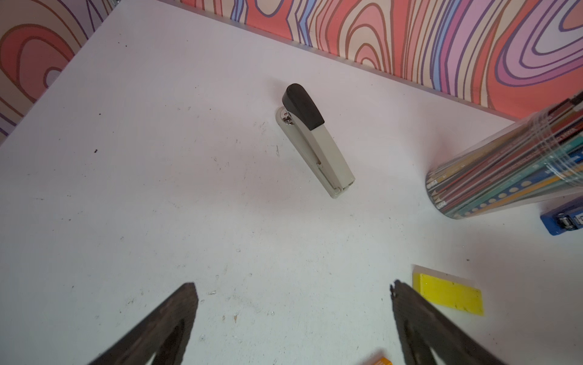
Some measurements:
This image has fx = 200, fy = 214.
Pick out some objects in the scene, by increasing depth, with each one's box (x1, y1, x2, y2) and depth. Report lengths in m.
1. yellow sticky note pad: [413, 273, 484, 316], 0.250 m
2. gray stapler: [275, 84, 355, 198], 0.260 m

